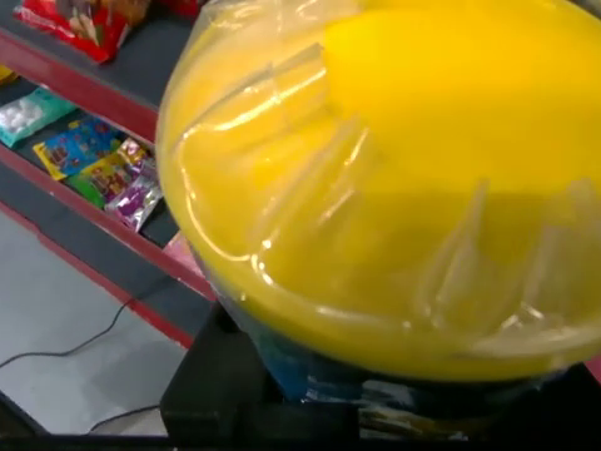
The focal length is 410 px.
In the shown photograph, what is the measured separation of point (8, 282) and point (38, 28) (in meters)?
1.125

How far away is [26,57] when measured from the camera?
1.734ft

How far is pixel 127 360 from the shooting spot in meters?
1.239

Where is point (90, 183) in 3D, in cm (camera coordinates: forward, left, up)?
(92.4, 45.0, 9.0)

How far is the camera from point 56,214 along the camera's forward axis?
137.7 centimetres

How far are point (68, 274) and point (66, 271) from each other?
1.6 centimetres

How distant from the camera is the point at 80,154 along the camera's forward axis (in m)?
0.968

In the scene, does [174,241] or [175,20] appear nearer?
[175,20]

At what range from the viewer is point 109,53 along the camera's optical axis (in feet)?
1.646

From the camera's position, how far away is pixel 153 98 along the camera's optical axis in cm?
45.8

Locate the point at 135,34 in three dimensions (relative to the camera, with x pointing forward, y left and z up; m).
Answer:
(0.541, 0.208, 0.243)

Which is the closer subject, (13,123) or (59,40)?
(59,40)

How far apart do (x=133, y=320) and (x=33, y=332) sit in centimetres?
29.8

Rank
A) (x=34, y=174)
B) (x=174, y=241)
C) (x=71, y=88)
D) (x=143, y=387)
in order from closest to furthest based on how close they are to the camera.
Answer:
(x=71, y=88) → (x=174, y=241) → (x=34, y=174) → (x=143, y=387)

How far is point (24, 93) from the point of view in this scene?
1.133 m

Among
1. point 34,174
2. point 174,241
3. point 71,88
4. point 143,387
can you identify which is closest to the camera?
point 71,88

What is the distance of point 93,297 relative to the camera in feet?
4.396

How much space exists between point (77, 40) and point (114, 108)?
0.109 m

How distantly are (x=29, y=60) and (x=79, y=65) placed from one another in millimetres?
86

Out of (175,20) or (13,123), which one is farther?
(13,123)

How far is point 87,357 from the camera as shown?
1252 millimetres

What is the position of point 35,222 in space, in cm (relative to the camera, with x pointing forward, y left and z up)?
(136.8, 83.6, 1.0)

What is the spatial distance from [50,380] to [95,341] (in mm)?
148
